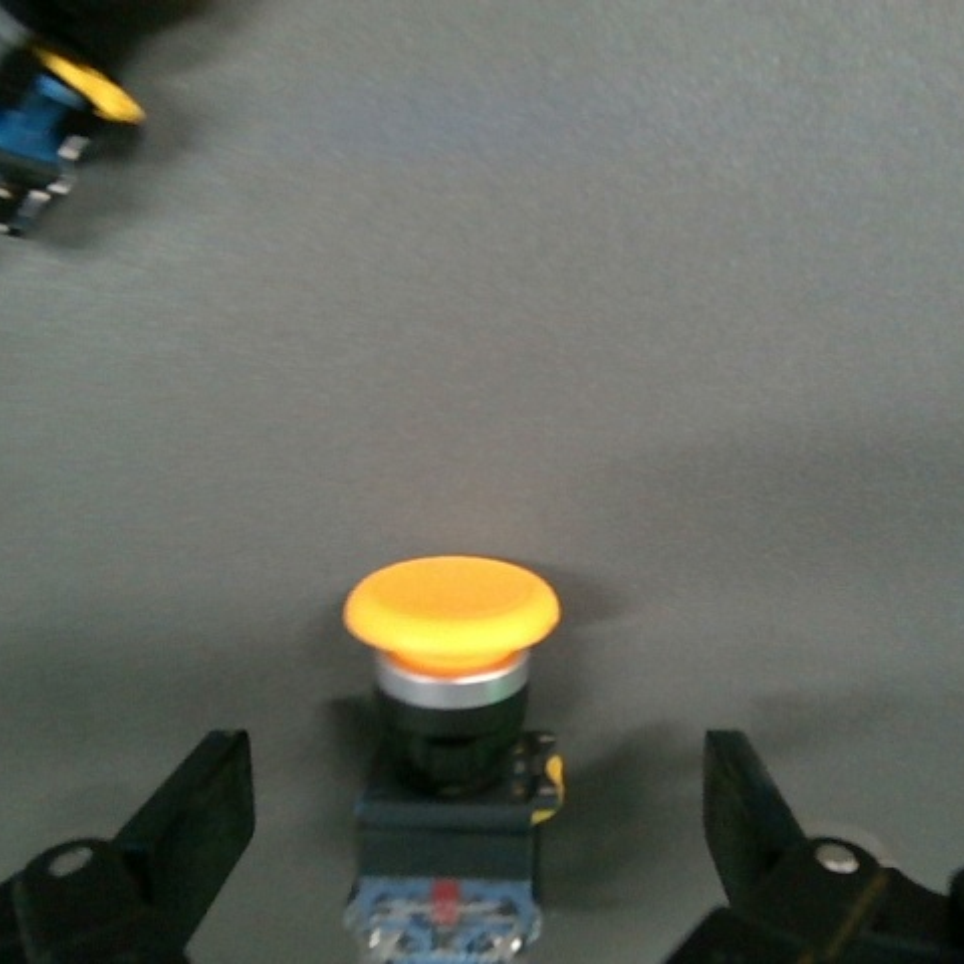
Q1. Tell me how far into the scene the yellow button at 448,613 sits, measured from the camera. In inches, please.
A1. 5.7

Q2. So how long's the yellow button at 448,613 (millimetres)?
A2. 41

